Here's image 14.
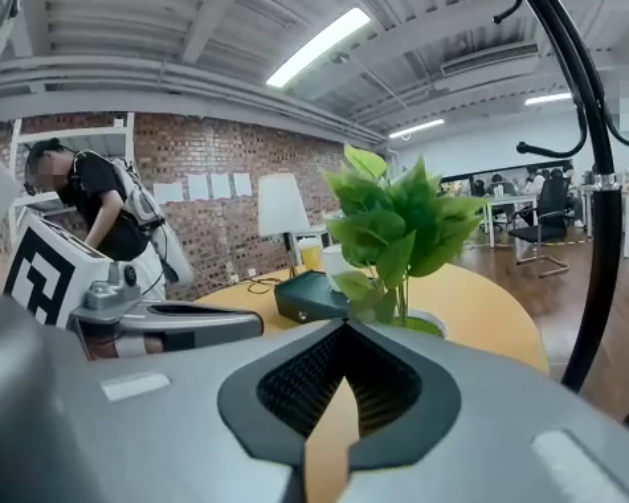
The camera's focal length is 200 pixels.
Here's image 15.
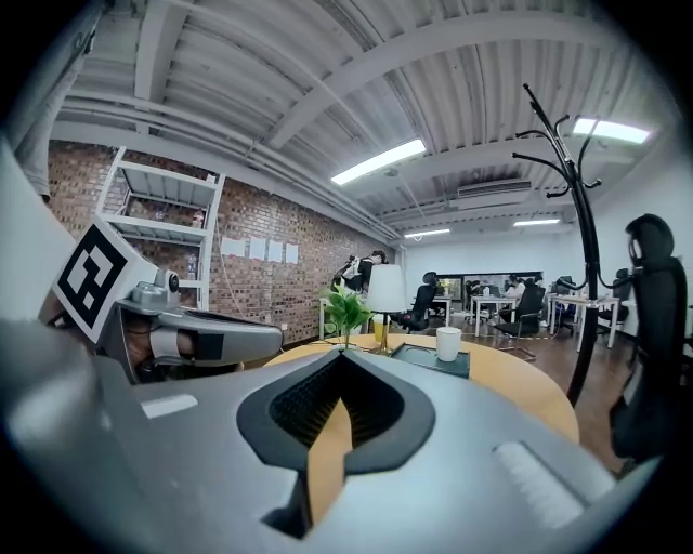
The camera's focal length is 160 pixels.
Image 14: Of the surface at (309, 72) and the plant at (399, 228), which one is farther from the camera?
surface at (309, 72)

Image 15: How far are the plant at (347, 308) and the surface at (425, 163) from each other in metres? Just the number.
2.62

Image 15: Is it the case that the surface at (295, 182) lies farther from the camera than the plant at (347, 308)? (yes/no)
yes

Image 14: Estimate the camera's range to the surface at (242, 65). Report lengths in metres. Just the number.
1.81

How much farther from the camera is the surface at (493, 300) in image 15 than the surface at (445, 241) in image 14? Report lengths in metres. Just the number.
2.30

